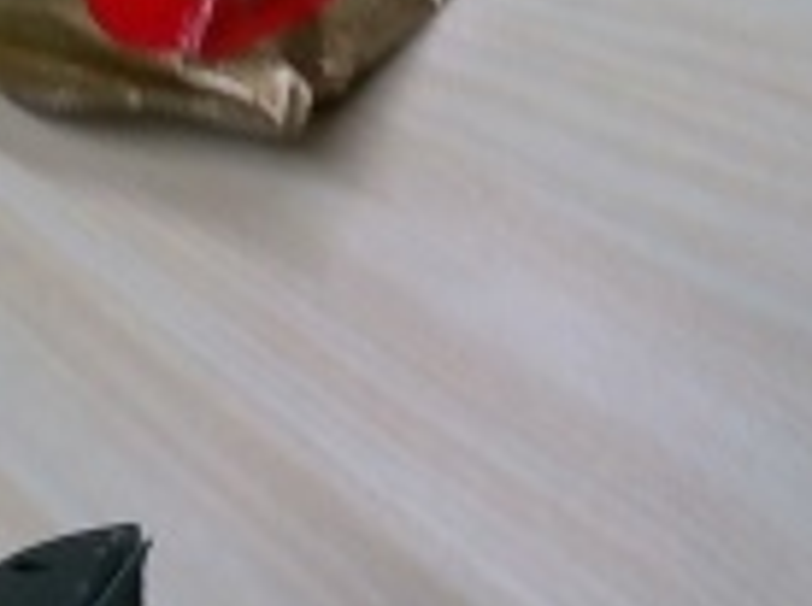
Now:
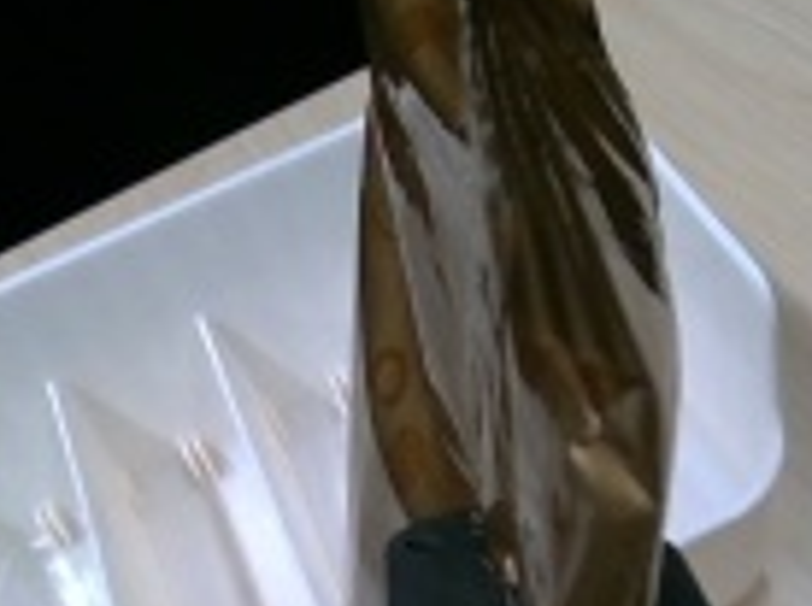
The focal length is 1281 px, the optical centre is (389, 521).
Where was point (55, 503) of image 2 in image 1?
out of view
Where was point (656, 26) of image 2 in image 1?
out of view
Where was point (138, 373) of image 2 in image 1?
out of view
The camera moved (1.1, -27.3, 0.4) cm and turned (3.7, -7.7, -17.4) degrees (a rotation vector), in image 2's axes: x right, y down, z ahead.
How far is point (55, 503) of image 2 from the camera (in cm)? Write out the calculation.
In image 1: out of view, so can't triangulate
Depth ≈ 40.0 cm
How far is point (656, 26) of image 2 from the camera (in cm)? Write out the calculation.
In image 1: out of view, so can't triangulate
Depth ≈ 49.8 cm
